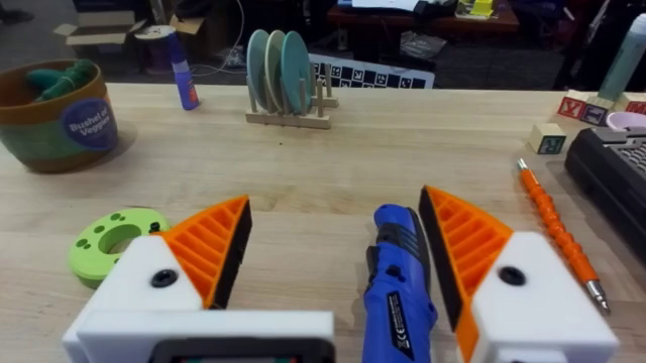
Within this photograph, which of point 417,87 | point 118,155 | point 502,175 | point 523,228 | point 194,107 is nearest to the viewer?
point 523,228

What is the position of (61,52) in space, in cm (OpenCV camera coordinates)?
(-234.0, -108.5, 324.1)

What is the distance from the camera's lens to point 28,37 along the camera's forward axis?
11.648 ft

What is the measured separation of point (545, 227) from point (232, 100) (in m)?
0.48

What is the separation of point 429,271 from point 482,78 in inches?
97.88

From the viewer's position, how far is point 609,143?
398 millimetres

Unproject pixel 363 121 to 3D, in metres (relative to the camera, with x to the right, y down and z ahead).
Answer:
(0.055, -0.082, 0.556)

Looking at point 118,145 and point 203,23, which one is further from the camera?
point 203,23

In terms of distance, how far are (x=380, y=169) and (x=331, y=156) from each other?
67 millimetres

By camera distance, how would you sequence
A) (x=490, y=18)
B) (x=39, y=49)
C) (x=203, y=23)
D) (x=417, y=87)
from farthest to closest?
(x=39, y=49) > (x=203, y=23) > (x=417, y=87) > (x=490, y=18)

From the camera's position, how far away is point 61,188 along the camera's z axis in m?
0.44

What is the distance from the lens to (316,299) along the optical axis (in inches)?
12.68

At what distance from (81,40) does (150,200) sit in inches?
120.63

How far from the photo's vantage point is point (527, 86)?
246.3 cm

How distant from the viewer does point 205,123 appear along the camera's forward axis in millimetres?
557

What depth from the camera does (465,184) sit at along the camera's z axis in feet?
1.45

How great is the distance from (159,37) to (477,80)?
2.32m

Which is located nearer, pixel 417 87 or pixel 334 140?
pixel 334 140

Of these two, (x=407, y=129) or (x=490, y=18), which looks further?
(x=490, y=18)

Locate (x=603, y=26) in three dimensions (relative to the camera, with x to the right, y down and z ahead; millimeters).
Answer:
(1506, -819, 2016)

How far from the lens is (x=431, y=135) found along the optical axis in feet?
1.72

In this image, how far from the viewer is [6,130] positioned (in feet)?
1.36

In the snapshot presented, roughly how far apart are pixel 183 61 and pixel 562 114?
580 mm
